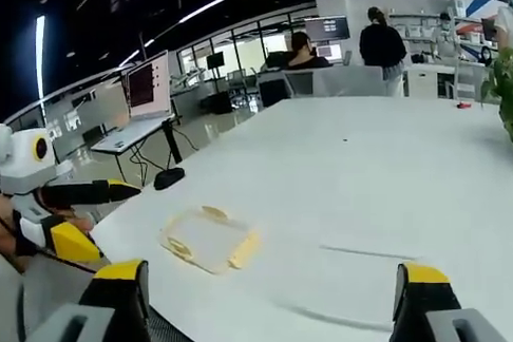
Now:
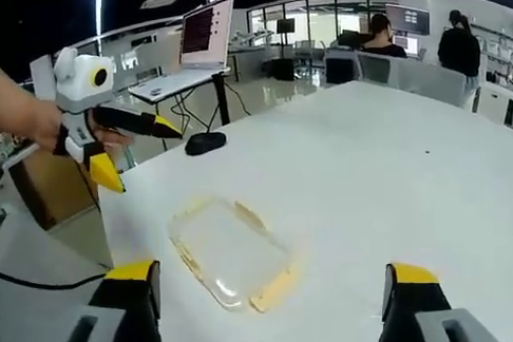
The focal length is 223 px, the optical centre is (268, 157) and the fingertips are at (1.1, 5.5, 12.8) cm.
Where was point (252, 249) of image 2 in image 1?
[223, 234]
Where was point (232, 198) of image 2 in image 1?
[200, 206]
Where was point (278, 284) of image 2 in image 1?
[245, 247]
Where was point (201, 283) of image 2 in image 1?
[192, 264]
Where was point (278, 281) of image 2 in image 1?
[243, 245]
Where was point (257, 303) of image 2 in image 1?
[234, 262]
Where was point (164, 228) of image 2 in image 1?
[155, 241]
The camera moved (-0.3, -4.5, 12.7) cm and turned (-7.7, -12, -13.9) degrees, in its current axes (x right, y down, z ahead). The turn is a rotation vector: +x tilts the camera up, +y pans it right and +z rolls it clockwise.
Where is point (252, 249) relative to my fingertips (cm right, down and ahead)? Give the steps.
In image 1: (223, 234)
Lens distortion: small
Corrected for the turn = (223, 234) rotated by (7.7, 12, 13.9) degrees = (258, 194)
Disparity in y = 194 - 249 = -55 px
Pixels from centre = 194 - 157 = 37 px
Depth = (focal length * move down - pixels from centre * move ahead) / disparity = (223 * (-4.5) - 37 * 12.7) / (-55) = (-1003.5 - 469.9) / (-55) = -1473.4 / (-55) = 26.8 cm
Right of the camera ~ -1.9 cm
Down from the camera ~ 11.8 cm
From the fingertips = (right, down, depth) - fingertips = (-1.9, 11.8, 26.8) - (1.1, 5.5, 12.8) = (-3.0, 6.3, 14.0) cm
Would closing now pinch that exact spot? no
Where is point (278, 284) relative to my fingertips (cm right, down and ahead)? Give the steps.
In image 1: (245, 247)
Lens distortion: too large to triangulate
Estimated depth ~ 21.0 cm
Right of the camera ~ 1.2 cm
Down from the camera ~ 13.5 cm
From the fingertips = (right, down, depth) - fingertips = (1.2, 13.5, 21.0) - (1.1, 5.5, 12.8) = (0.1, 8.0, 8.2) cm
Would closing now pinch that exact spot? no
